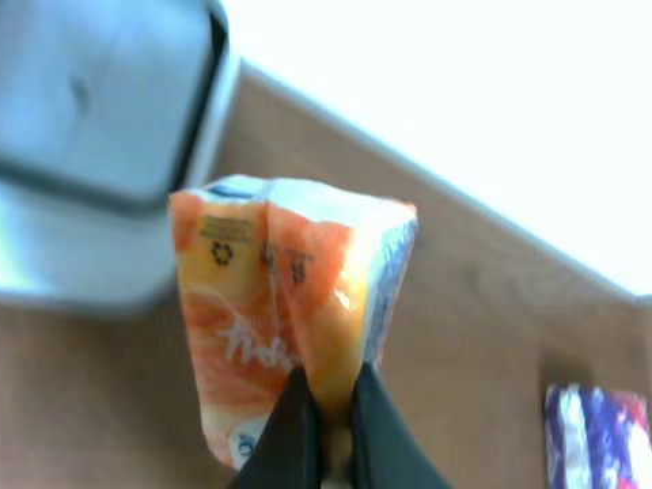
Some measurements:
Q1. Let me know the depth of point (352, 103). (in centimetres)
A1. 31.2 cm

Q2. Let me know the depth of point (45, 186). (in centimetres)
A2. 13.4 cm

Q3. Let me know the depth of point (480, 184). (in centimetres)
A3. 40.3 cm

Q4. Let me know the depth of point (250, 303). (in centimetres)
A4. 9.4 cm

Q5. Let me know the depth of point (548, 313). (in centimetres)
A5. 48.6 cm

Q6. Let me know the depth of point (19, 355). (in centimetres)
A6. 17.4 cm

